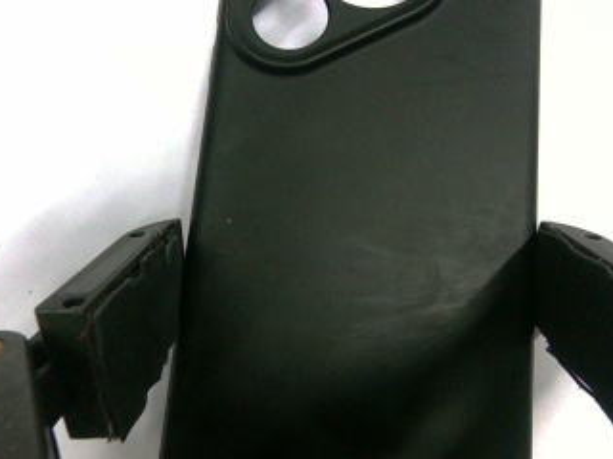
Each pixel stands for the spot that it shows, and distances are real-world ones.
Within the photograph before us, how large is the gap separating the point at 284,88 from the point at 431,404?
0.07m

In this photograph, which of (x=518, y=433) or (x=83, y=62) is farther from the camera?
(x=83, y=62)

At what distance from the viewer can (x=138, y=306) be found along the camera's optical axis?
72 millimetres

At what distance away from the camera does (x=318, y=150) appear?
0.300ft

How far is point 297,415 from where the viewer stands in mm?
85

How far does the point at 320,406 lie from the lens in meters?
0.08

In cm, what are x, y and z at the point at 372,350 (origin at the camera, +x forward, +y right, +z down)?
(8.5, 1.4, 2.5)

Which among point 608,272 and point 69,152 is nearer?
point 608,272

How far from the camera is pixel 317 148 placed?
0.09m

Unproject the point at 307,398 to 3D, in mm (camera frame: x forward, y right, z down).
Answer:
(85, 0, 35)

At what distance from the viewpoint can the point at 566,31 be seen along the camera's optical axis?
0.10m

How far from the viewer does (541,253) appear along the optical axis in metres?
0.08

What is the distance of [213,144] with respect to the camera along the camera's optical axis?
0.306 feet

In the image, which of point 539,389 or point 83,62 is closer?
point 539,389

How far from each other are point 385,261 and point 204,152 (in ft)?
0.16

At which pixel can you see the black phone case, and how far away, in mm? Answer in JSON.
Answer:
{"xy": [363, 251], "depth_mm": 88}

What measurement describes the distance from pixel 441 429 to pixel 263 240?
0.174ft

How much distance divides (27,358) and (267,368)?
44mm
